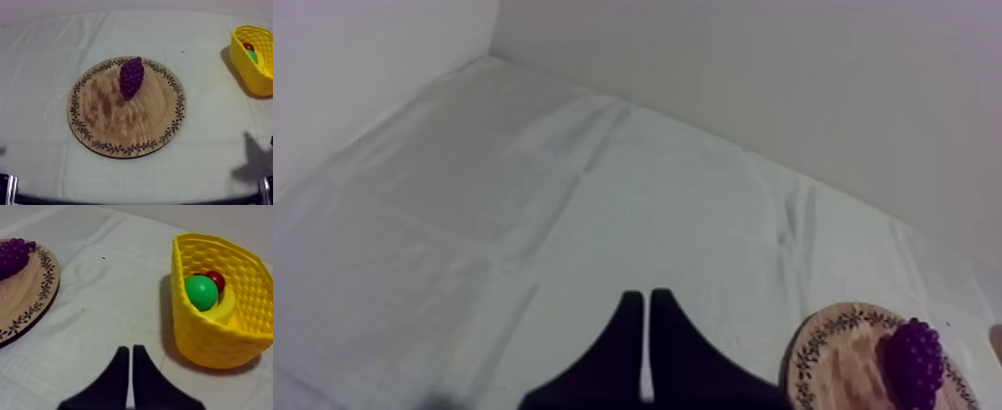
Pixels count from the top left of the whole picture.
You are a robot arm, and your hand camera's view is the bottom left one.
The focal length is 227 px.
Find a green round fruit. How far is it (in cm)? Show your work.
Position in the image: (201, 292)
Opposite edges: (195, 275), (209, 309)
Apparent size = √((209 - 195)² + (309 - 275)²) = 37 px
True size ≈ 6.2 cm
Distance = focal length · true size / apparent size = 227 · 6.2 / 37 = 38.0 cm
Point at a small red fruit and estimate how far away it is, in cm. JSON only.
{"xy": [215, 279], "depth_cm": 40.3}
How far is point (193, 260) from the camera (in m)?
0.413
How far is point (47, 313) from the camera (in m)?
0.336
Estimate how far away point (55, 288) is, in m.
0.359
